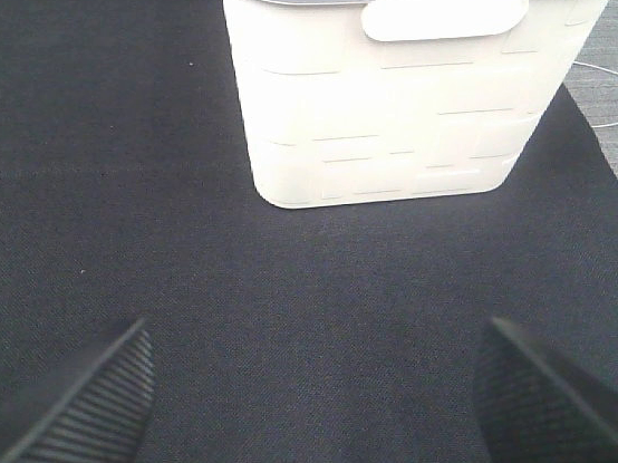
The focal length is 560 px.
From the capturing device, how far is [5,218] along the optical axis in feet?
1.42

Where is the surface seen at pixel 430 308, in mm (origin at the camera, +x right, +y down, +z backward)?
(85, 54, -395)

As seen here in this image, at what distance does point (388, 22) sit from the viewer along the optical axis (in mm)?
295

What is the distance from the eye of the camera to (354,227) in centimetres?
43.7

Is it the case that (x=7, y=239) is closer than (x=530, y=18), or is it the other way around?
(x=530, y=18)

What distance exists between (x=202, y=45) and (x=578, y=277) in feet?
1.36

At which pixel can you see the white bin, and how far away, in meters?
(414, 89), 0.345 meters

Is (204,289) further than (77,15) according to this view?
No

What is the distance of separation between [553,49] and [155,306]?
30.5 centimetres

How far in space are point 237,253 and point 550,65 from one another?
24.7cm

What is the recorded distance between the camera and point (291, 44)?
30.5 centimetres

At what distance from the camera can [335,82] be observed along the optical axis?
332mm

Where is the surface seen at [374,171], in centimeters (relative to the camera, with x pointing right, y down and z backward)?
(4.9, -4.5, -41.4)

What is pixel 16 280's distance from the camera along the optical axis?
40.1 cm

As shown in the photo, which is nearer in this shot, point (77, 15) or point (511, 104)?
point (511, 104)

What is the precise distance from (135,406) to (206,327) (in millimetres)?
280

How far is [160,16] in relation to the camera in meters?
0.60

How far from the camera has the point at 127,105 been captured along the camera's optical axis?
0.51 m
